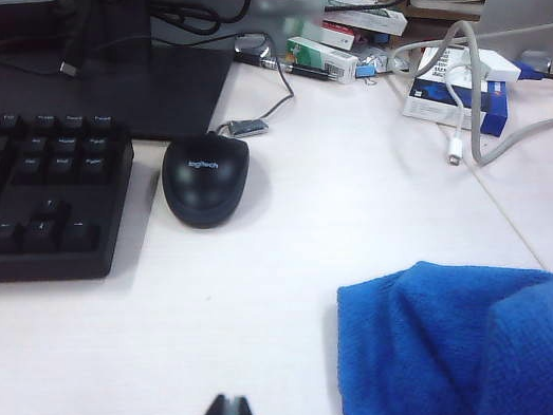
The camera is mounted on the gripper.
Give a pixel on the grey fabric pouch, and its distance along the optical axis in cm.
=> I can't find the grey fabric pouch in this picture.
Given 40 centimetres, is the spot at pixel x=373, y=402 nearer the camera than that? Answer yes or no.
=> yes
So is the spot at pixel x=545, y=24 further from the camera than 100 centimetres, would you say? Answer yes or no.
=> no
Locate a rag and estimate the distance from the camera (cm).
=> x=469, y=361, 22.2 centimetres
